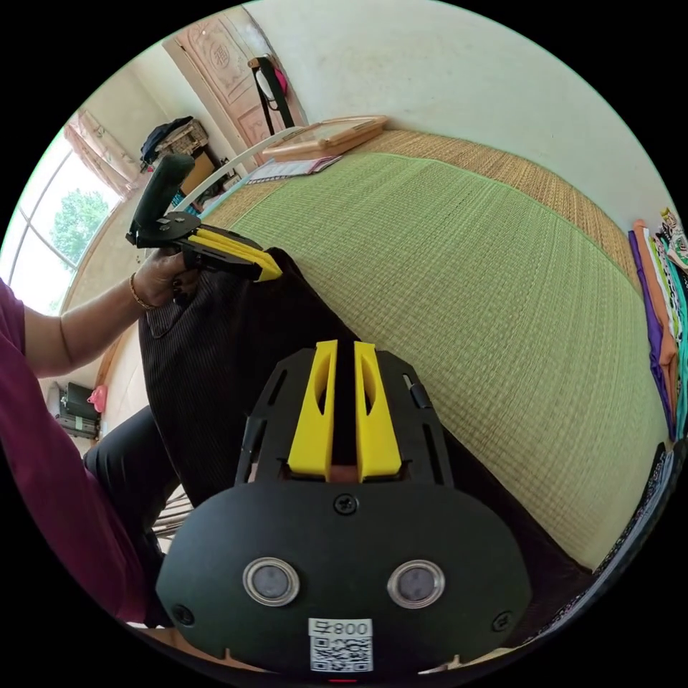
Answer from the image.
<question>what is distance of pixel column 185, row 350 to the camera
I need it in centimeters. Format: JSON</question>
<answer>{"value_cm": 28.5}</answer>
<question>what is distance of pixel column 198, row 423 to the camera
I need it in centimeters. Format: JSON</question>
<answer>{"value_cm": 22.8}</answer>
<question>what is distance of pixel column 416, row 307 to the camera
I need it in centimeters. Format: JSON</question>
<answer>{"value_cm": 24.7}</answer>
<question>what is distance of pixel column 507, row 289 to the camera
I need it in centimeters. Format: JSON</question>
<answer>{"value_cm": 22.3}</answer>
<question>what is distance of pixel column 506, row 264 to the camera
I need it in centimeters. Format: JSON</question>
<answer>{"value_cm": 23.4}</answer>
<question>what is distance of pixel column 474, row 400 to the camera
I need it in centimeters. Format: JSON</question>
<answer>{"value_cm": 19.3}</answer>
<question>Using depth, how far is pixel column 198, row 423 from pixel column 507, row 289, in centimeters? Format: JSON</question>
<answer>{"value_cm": 46.9}</answer>
